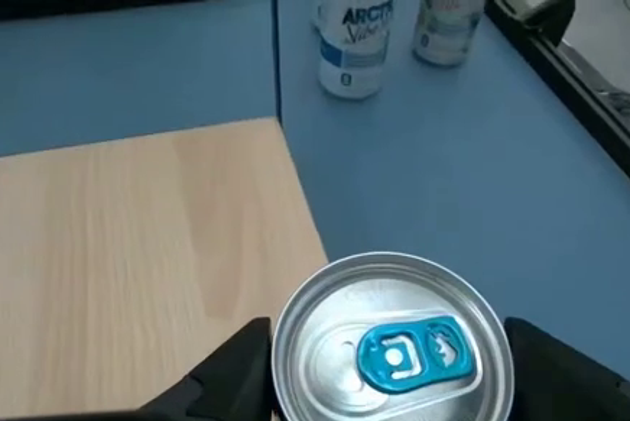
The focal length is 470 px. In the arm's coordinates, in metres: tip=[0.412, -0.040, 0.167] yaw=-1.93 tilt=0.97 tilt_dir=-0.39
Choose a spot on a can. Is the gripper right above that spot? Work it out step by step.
Can: at (390, 379)
Spot straight below the gripper: (396, 343)
Error right in the image ~ -0.003 m
Error up in the image ~ -0.013 m
Image right, in the arm's axes = (cos(yaw), sin(yaw)) = (cos(-1.93), sin(-1.93)) = (-0.352, -0.936)
Image up, in the arm's axes = (-sin(yaw), cos(yaw)) = (0.936, -0.352)
Move = error right * image right + error up * image up = -0.003 * (-0.352, -0.936) + (-0.013) * (0.936, -0.352) = (-0.011, 0.007) m
Goal = tip + move = (0.412, -0.040) + (-0.011, 0.007) = (0.401, -0.033) m
Distance to move = sqrt((-0.011)**2 + 0.007**2) = 0.013 m
Lined up (within 0.02 m)? 0.013 < 0.02, so yes
